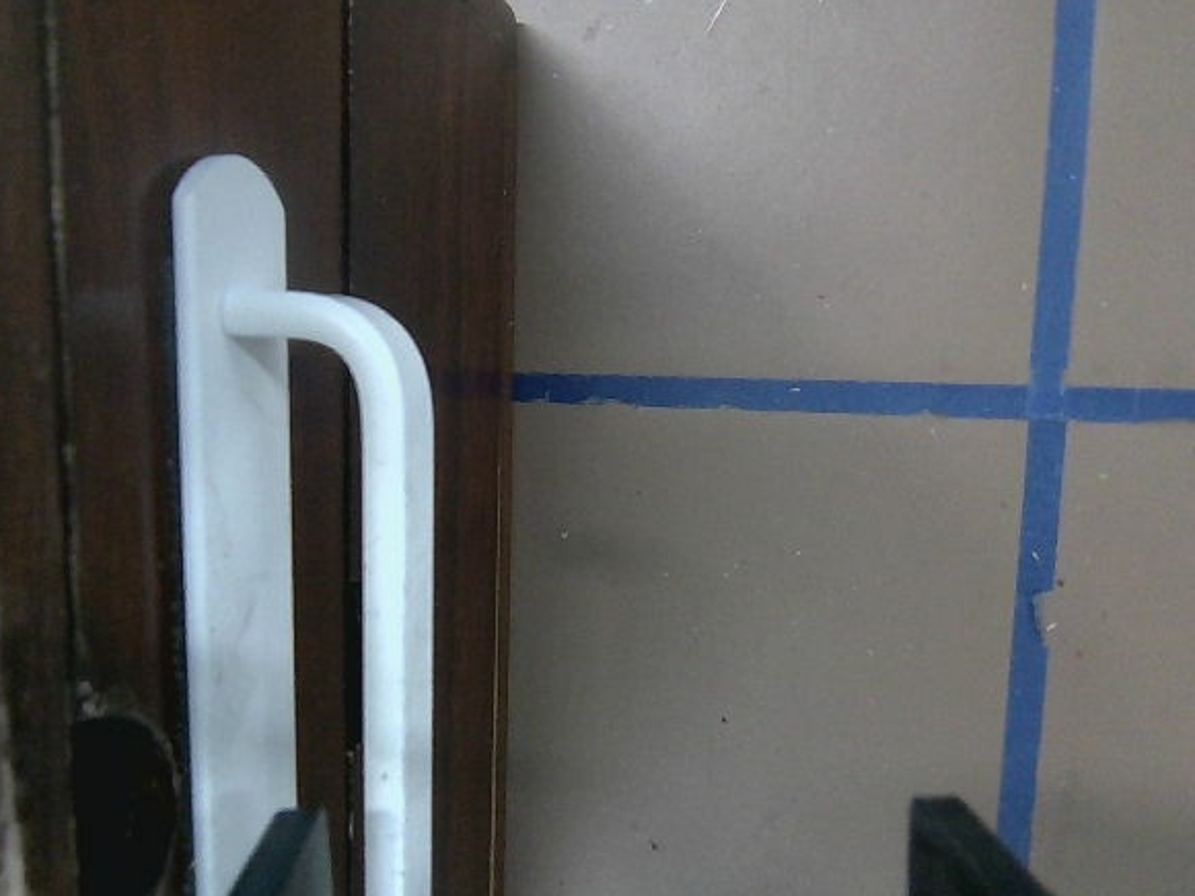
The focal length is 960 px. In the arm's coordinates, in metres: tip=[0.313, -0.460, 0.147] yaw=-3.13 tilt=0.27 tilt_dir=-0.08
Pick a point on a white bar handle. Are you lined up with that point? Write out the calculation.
White bar handle: pixel (237, 311)
Going straight down, the gripper lands at: (709, 620)
Error right in the picture ~ -0.053 m
Error up in the picture ~ 0.086 m
Picture right, in the arm's axes = (cos(yaw), sin(yaw)) = (cos(-3.13), sin(-3.13)) = (-1.000, -0.012)
Picture up, in the arm's axes = (-sin(yaw), cos(yaw)) = (0.012, -1.000)
Move = error right * picture right + error up * picture up = -0.053 * (-1.000, -0.012) + 0.086 * (0.012, -1.000) = (0.054, -0.085) m
New position = tip + move = (0.313, -0.460) + (0.054, -0.085) = (0.367, -0.545) m
Length of the move = sqrt(0.054**2 + (-0.085)**2) = 0.101 m
Lined up (within 0.02 m)? 0.101 >= 0.02, so no
